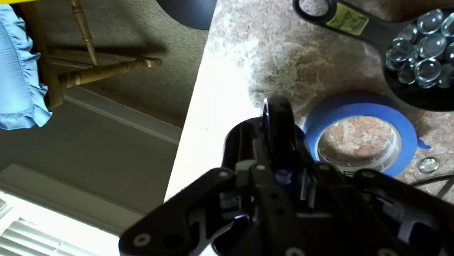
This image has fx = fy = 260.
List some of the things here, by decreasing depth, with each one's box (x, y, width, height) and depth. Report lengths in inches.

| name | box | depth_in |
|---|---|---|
| wooden chair | [13, 0, 149, 109] | 26.4 |
| light blue chair cushion | [0, 4, 52, 126] | 21.0 |
| clear glass bead | [417, 157, 22, 17] | 11.3 |
| blue tape roll | [303, 92, 127, 85] | 10.1 |
| clear glass bead | [398, 62, 18, 22] | 9.2 |
| clear glass bead | [416, 79, 21, 10] | 9.1 |
| clear glass bead | [385, 57, 19, 14] | 9.0 |
| clear glass bead | [415, 59, 26, 23] | 8.8 |
| clear glass bead | [407, 46, 13, 21] | 8.7 |
| clear glass bead | [386, 39, 27, 23] | 8.6 |
| clear glass bead | [418, 33, 29, 26] | 8.5 |
| clear glass bead | [396, 23, 22, 19] | 8.5 |
| clear glass bead | [417, 9, 27, 25] | 8.2 |
| black ladle | [293, 0, 161, 112] | 7.7 |

